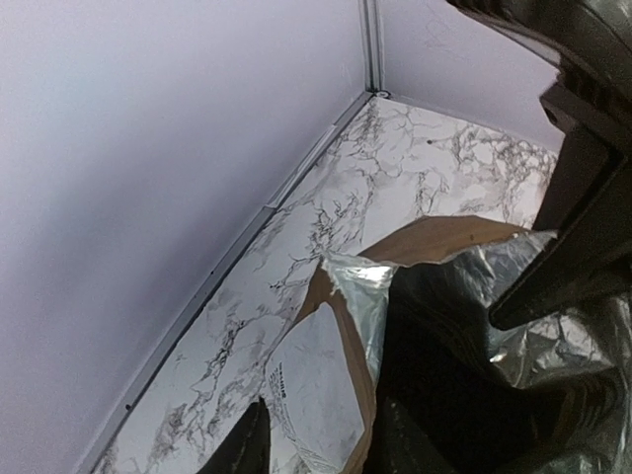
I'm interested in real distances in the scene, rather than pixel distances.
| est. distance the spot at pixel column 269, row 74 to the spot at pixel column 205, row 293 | 33.9 cm |
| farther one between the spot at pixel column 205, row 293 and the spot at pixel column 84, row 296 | The spot at pixel column 205, row 293 |
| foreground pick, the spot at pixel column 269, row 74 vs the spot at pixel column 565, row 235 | The spot at pixel column 565, row 235 |
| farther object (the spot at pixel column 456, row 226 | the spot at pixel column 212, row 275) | The spot at pixel column 212, row 275 |
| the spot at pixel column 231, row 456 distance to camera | 6.3 cm |
